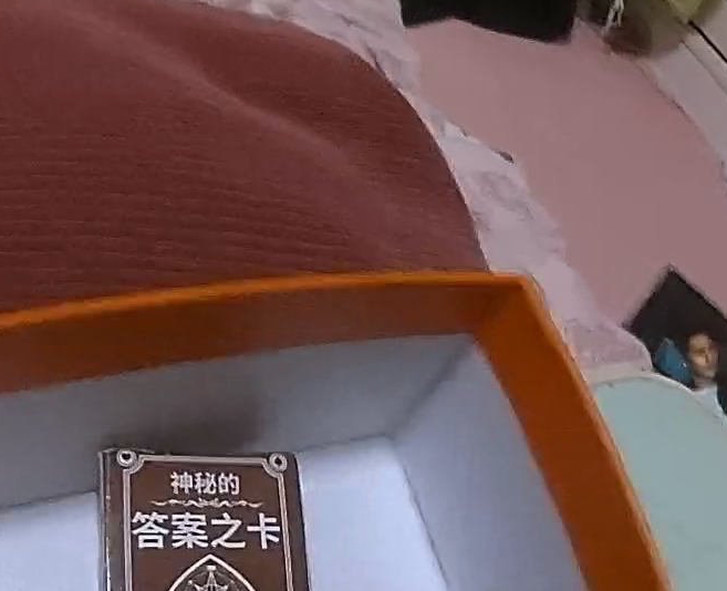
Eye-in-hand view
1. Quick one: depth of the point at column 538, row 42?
0.842 m.
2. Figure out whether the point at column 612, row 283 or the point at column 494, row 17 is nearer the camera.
The point at column 612, row 283.
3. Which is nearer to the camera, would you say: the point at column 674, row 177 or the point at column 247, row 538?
The point at column 247, row 538.
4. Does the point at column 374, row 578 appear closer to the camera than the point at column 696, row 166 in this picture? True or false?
True.
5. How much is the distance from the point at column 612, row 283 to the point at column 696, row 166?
0.374 m.
